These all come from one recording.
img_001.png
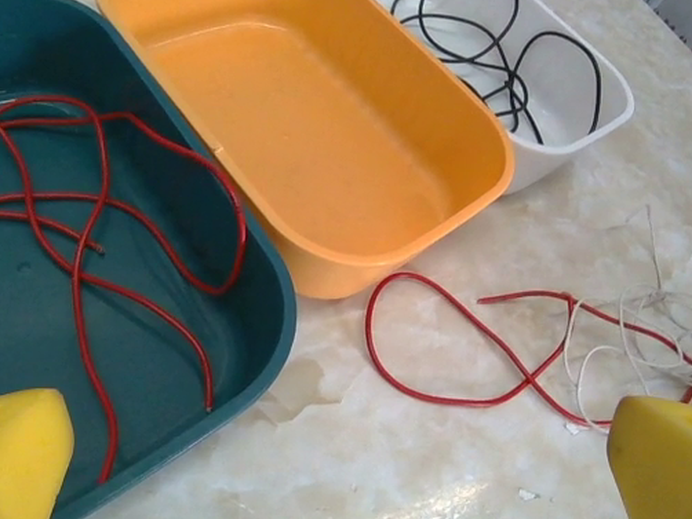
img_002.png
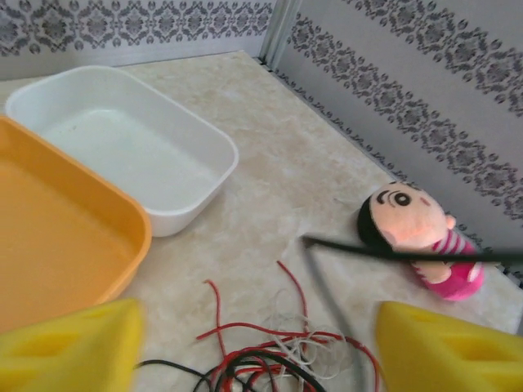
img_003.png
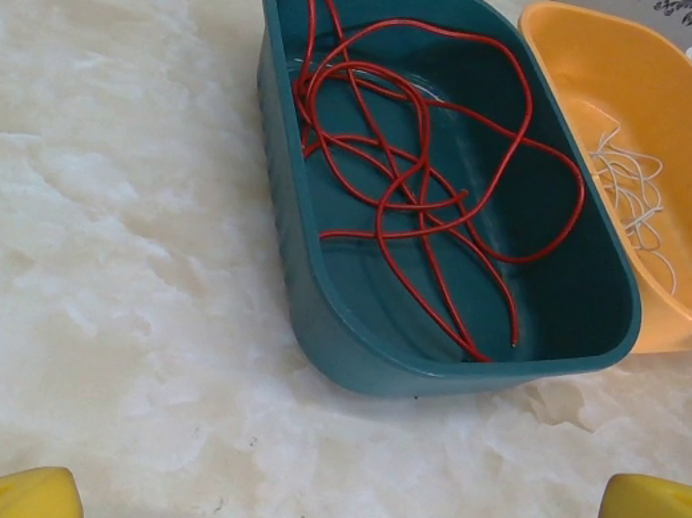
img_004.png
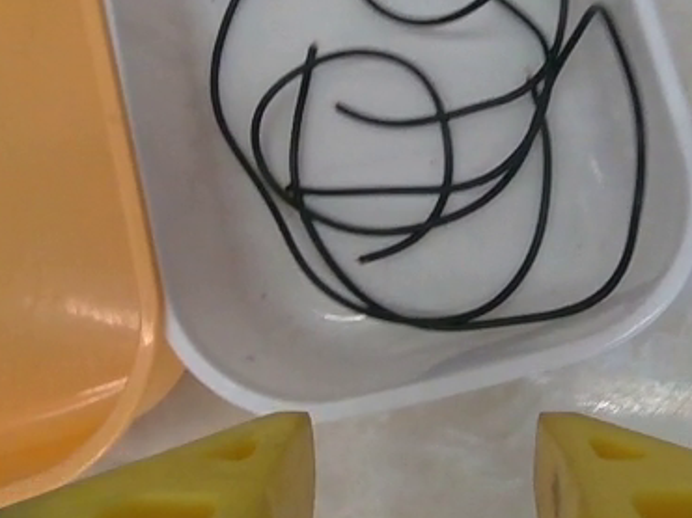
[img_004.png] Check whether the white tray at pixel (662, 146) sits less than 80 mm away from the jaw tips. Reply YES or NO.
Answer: NO
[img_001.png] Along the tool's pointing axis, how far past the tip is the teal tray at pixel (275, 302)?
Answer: It's 118 mm.
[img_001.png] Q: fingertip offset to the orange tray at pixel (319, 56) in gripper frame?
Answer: 15 mm left, 8 mm up and 343 mm forward, gripper frame.
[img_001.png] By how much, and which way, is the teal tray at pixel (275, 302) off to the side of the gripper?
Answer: 27 mm left, roughly.
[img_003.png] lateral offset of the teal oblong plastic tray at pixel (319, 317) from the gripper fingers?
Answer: Just about 8 mm left.
